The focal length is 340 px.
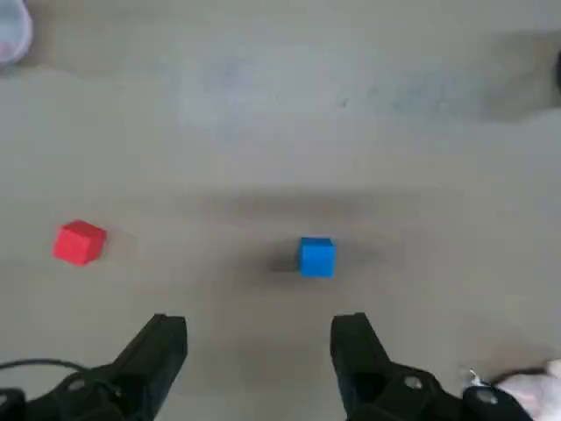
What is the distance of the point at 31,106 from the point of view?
0.36 m

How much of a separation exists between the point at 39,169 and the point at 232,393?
35.9 centimetres

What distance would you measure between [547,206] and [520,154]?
72 millimetres

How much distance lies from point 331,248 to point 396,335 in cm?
15.8

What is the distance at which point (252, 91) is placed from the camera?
365mm

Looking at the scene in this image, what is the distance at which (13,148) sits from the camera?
0.37 meters

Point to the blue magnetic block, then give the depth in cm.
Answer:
(317, 257), 37.0 cm

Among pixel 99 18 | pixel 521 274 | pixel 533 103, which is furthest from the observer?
pixel 521 274

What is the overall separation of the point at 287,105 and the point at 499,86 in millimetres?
231

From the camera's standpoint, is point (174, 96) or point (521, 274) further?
point (521, 274)

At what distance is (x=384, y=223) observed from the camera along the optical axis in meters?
0.40

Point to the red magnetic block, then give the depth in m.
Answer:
(78, 243), 0.360 m

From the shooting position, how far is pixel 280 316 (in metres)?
0.42

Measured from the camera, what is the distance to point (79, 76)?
1.175ft

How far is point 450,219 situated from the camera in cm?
39.8

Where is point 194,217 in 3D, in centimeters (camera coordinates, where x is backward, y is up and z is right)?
(-39.3, -0.4, -10.3)

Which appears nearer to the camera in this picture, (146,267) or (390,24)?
(390,24)

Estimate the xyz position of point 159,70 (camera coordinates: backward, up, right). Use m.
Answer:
(-0.358, 0.153, -0.132)

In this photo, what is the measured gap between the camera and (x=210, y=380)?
43.7cm
